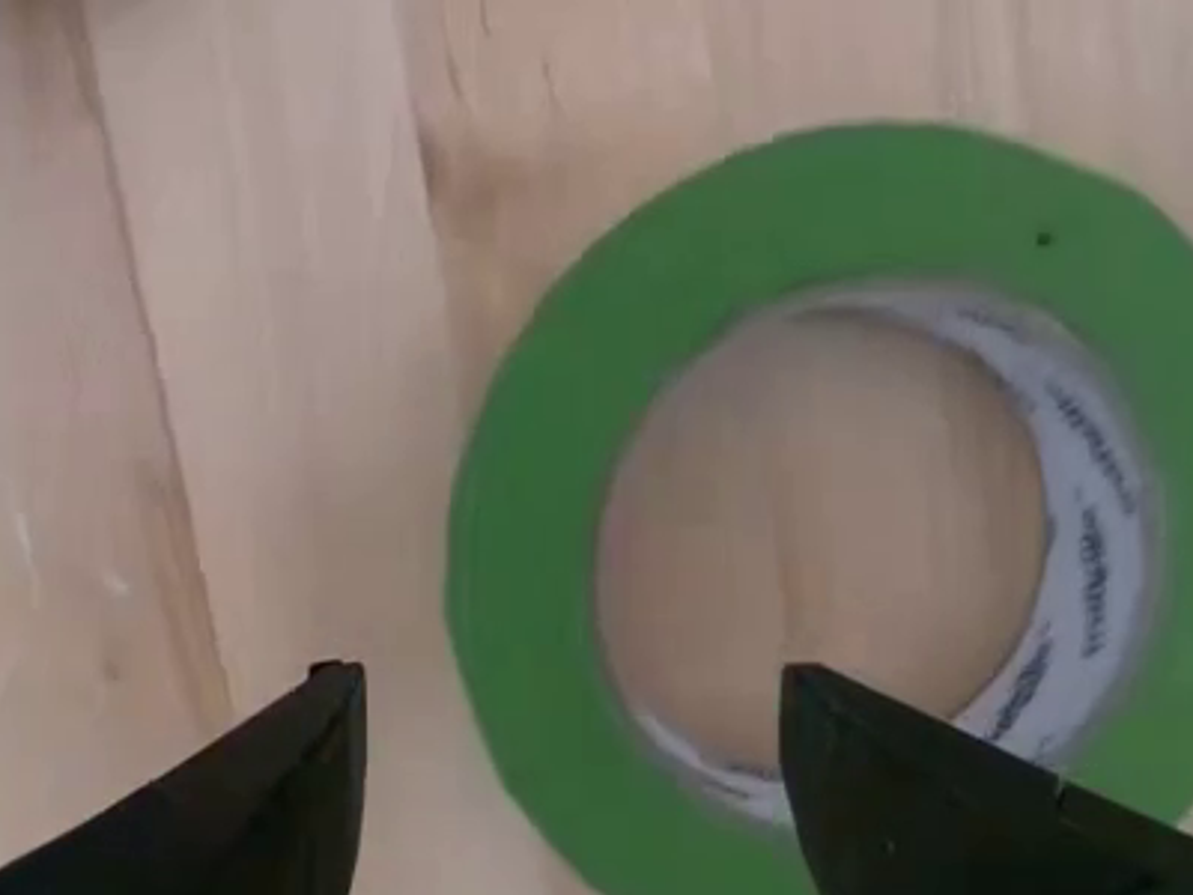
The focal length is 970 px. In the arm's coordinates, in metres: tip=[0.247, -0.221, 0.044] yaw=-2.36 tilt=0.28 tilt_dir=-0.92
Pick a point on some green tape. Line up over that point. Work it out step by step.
Green tape: pixel (878, 538)
Going straight down, the gripper lands at: (558, 665)
Gap right in the picture ≈ 0.056 m
Gap up in the picture ≈ 0.016 m
Picture right, in the arm's axes = (cos(yaw), sin(yaw)) = (cos(-2.36), sin(-2.36)) = (-0.710, -0.704)
Picture up, in the arm's axes = (-sin(yaw), cos(yaw)) = (0.704, -0.710)
Move = gap right × picture right + gap up × picture up = 0.056 × (-0.710, -0.704) + 0.016 × (0.704, -0.710) = (-0.028, -0.051) m
Goal = tip + move = (0.247, -0.221) + (-0.028, -0.051) = (0.219, -0.272) m
Distance to move = √((-0.028)² + (-0.051)²) = 0.058 m
Already lined up (within 0.02 m)? 0.058 ≥ 0.02, so no
